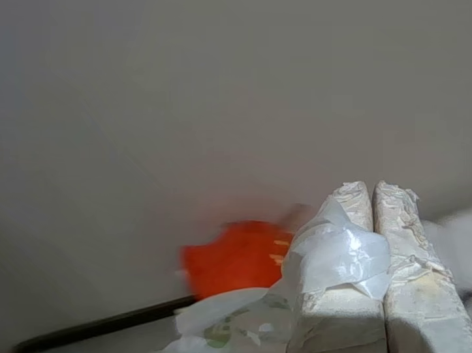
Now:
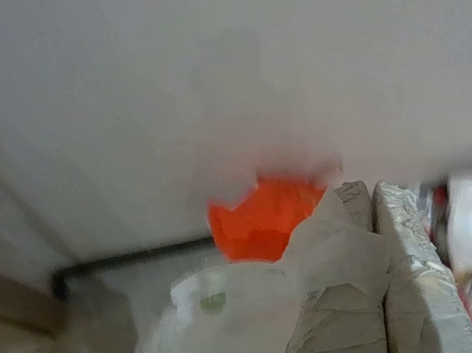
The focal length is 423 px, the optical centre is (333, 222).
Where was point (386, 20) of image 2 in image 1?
[332, 67]
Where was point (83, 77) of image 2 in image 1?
[74, 115]
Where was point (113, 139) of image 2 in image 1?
[94, 181]
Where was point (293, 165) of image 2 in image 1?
[262, 213]
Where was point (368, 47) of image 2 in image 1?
[320, 91]
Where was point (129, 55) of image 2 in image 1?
[116, 94]
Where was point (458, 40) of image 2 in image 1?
[395, 85]
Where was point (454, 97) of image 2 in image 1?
[400, 141]
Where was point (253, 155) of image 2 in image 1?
[225, 202]
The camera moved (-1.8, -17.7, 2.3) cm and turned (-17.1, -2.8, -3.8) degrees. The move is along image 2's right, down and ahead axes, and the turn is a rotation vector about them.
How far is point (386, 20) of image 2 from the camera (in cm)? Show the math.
Match in image 1: (332, 67)
Lens distortion: small
Corrected for the turn = (332, 67) rotated by (17.1, 2.8, 3.8) degrees = (371, -99)
Shift in y = -99 - 20 = -119 px
Pixels from centre = -99 - 222 = -321 px
Depth = (focal length * move down - pixels from centre * move ahead) / shift = (423 * (-17.7) - (-321) * 2.3) / (-119) = (-7487.1 - (-738.3)) / (-119) = -6748.8 / (-119) = 56.7 cm
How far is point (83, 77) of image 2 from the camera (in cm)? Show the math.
Match in image 1: (74, 115)
Lens distortion: small
Corrected for the turn = (74, 115) rotated by (17.1, 2.8, 3.8) degrees = (81, -49)
Shift in y = -49 - 77 = -126 px
Pixels from centre = -49 - 222 = -271 px
Depth = (focal length * move down - pixels from centre * move ahead) / shift = (423 * (-17.7) - (-271) * 2.3) / (-126) = (-7487.1 - (-623.3)) / (-126) = -6863.8 / (-126) = 54.5 cm
